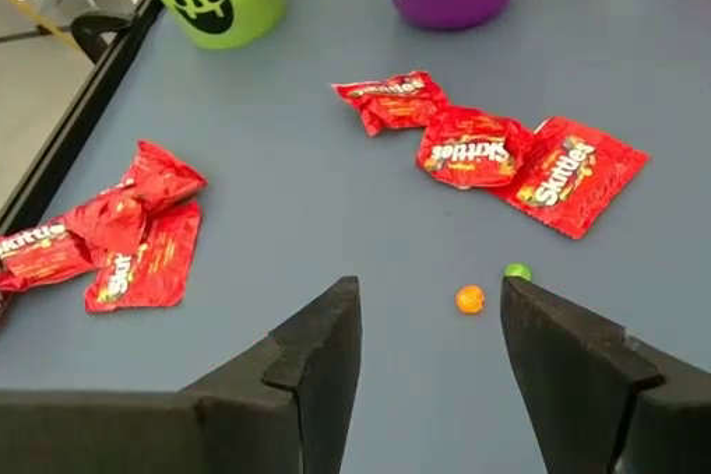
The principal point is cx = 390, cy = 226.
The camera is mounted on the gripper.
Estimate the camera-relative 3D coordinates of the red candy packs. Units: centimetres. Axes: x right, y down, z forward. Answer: (9.2, -4.5, 30.5)
